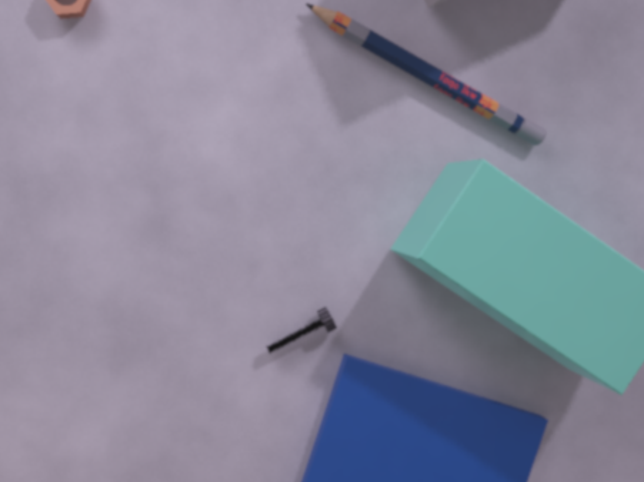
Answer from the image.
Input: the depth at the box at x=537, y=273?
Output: Approx. 34.4 centimetres
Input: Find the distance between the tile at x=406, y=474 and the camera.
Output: Approx. 38.7 centimetres
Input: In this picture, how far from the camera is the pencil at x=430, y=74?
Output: Approx. 37.6 centimetres
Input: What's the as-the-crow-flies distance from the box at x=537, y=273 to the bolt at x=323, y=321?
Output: Approx. 10.0 centimetres
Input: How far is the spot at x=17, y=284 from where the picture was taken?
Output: Approx. 36.3 centimetres
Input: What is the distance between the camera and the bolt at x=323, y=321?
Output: Approx. 37.3 centimetres
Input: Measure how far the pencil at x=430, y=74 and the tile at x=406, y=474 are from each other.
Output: Approx. 19.5 centimetres
